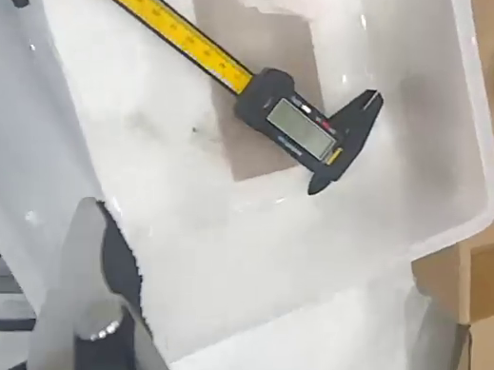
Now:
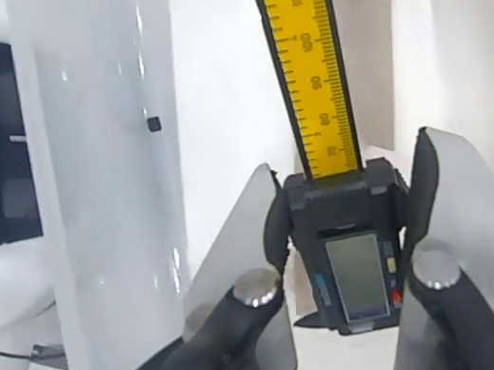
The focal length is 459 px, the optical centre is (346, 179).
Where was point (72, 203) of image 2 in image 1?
out of view
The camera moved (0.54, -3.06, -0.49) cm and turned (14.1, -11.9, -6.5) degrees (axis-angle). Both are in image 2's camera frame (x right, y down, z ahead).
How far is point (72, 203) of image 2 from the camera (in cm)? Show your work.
Same point in image 1: out of view, so can't triangulate
Depth by eye ~ 17.4 cm
